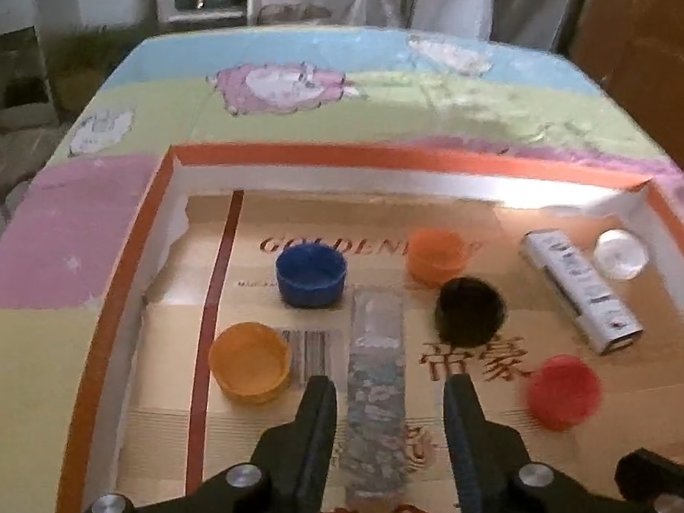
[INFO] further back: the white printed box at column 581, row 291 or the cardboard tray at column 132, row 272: The white printed box
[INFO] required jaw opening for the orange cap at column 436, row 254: 2.9 centimetres
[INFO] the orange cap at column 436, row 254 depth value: 21.5 centimetres
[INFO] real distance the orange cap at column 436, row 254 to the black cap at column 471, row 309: 3.8 centimetres
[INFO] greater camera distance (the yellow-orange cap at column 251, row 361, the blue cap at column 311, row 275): The blue cap
